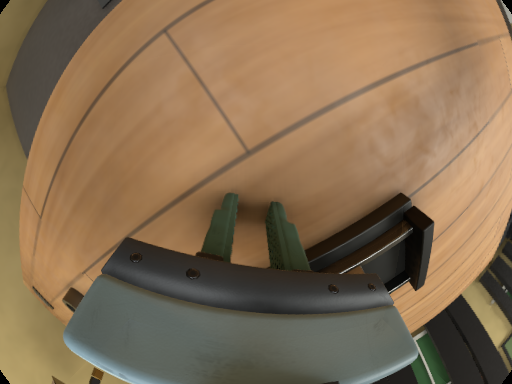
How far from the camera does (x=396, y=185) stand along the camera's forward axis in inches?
5.78

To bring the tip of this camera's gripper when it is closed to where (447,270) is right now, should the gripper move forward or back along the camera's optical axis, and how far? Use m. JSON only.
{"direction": "forward", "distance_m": 0.083}

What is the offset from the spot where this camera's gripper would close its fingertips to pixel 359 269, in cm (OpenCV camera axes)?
(9.2, 5.4, -1.6)

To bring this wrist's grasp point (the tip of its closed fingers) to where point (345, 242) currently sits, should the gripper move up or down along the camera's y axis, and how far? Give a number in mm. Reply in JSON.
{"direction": "down", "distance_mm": 32}

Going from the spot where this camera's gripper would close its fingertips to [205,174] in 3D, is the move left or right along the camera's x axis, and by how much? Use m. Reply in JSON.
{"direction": "left", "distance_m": 0.036}

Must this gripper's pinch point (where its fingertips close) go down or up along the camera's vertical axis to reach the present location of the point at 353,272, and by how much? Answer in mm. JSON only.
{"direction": "down", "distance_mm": 57}

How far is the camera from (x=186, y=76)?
109 mm

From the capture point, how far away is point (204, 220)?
15.6 cm

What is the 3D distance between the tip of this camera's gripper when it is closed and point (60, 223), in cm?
27.6

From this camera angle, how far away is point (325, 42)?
0.099 m

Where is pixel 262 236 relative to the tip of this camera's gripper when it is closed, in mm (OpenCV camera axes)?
(9, 27, 12)

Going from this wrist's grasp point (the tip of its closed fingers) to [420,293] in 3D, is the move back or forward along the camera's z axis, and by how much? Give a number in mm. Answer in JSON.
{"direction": "forward", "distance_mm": 102}

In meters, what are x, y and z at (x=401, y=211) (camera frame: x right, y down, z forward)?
(0.136, 0.018, 0.138)

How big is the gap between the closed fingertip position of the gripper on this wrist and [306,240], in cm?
6.2

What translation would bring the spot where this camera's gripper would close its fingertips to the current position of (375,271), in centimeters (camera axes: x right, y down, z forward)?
(13.9, 7.7, 1.8)

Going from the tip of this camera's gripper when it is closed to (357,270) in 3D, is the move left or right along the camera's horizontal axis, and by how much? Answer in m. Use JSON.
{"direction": "right", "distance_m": 0.091}

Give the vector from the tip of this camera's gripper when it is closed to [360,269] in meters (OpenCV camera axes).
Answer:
(0.093, 0.054, -0.017)
